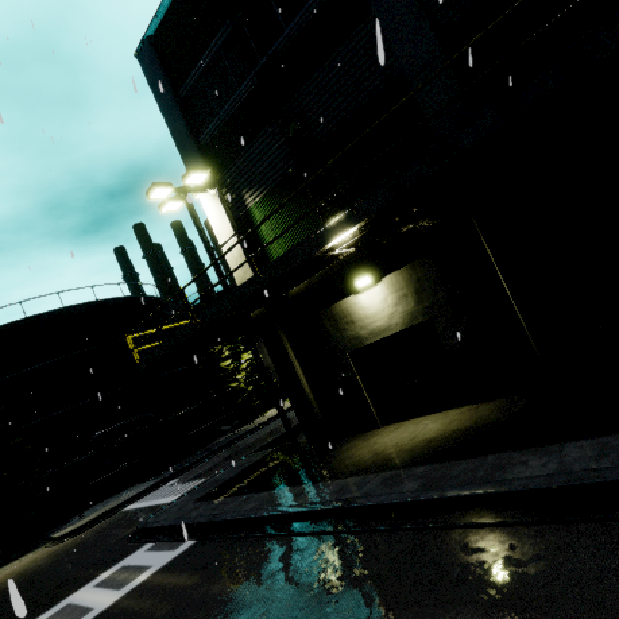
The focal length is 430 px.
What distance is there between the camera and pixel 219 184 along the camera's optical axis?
1471 cm

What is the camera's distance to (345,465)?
34.0 feet

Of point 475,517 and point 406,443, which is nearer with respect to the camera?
point 475,517

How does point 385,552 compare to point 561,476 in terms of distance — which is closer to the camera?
point 561,476

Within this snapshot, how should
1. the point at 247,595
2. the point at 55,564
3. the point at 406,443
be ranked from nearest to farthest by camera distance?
the point at 247,595 → the point at 406,443 → the point at 55,564

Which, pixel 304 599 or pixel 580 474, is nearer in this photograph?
pixel 580 474

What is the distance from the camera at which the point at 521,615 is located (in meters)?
3.93

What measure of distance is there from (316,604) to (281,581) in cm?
125

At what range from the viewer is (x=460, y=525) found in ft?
19.2

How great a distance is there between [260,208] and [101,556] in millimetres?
12121

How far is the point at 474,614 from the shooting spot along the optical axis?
4.23 m

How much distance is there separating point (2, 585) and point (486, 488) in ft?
62.1

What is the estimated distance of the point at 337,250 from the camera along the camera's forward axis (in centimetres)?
1051

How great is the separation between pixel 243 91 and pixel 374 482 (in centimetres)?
1148

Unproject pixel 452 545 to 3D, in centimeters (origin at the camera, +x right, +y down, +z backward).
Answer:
(192, 315, -557)

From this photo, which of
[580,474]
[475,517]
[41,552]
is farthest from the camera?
[41,552]

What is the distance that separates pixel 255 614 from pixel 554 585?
4.17 metres

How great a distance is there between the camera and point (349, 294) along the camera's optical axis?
1222 centimetres

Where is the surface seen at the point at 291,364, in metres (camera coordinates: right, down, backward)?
(-0.53, 1.83, -14.01)

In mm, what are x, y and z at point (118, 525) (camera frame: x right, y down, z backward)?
(-7746, 8829, -17673)

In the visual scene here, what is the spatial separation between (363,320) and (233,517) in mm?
6029

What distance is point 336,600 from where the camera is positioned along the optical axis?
556cm

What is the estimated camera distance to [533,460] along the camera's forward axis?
20.5 ft
